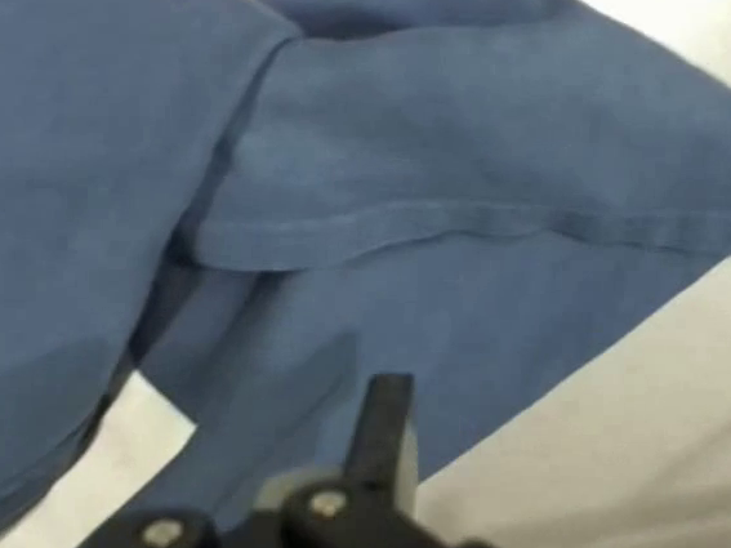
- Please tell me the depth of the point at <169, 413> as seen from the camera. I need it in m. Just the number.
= 0.316
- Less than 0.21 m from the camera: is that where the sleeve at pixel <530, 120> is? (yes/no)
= No
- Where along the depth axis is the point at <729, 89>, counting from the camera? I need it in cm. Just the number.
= 30.9
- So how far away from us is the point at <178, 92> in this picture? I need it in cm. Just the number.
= 28.5
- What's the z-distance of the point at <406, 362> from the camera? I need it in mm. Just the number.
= 316
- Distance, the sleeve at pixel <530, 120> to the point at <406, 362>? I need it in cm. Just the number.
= 9.0
